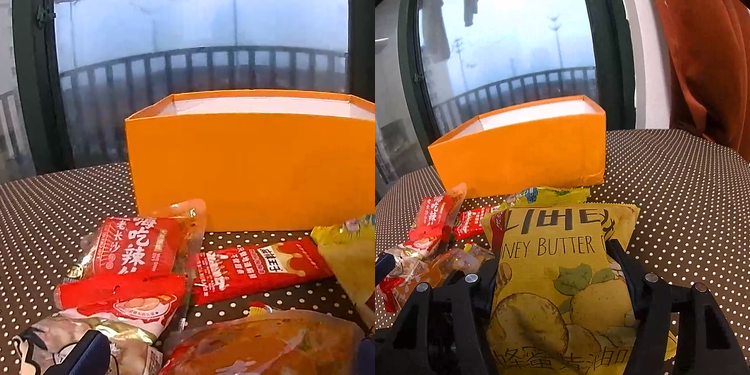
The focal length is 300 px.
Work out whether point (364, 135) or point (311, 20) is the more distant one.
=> point (311, 20)
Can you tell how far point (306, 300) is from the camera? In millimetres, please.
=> 194
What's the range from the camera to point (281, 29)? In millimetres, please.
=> 595
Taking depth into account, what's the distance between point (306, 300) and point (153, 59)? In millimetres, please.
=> 627
